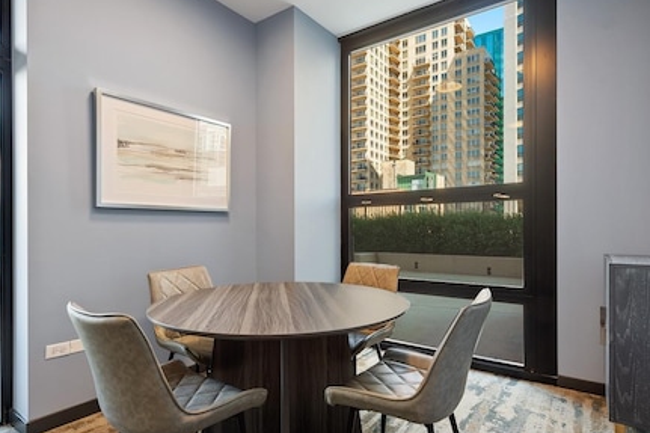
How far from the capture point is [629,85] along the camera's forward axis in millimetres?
2540

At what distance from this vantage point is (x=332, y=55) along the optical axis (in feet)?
12.6

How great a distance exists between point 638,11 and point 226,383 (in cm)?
328

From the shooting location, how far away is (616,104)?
258 cm

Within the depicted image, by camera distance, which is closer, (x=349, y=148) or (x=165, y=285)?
(x=165, y=285)

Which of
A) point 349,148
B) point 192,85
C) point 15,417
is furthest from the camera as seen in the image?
point 349,148

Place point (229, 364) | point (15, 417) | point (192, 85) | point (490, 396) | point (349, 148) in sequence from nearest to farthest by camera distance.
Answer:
point (229, 364), point (15, 417), point (490, 396), point (192, 85), point (349, 148)

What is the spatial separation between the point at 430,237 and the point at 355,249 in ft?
2.47

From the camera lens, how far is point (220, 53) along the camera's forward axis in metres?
3.32

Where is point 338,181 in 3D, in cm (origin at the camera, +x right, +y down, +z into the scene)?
(13, -34, 388)

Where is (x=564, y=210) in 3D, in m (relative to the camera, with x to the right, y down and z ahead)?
(1.67, -0.04, 2.73)

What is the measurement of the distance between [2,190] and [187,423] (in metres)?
1.92

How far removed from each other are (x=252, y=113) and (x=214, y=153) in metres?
0.61

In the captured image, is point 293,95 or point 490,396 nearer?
point 490,396

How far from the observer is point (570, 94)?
2.73 m

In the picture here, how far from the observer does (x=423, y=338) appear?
3502mm

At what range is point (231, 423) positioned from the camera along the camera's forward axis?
194cm

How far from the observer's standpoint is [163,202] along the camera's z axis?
282 centimetres

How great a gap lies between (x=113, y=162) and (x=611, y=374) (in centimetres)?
306

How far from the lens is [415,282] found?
11.4 feet

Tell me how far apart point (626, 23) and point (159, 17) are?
3168mm

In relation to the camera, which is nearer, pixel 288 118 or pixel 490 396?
pixel 490 396

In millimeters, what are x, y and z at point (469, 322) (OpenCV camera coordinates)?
(495, 363, 1329)
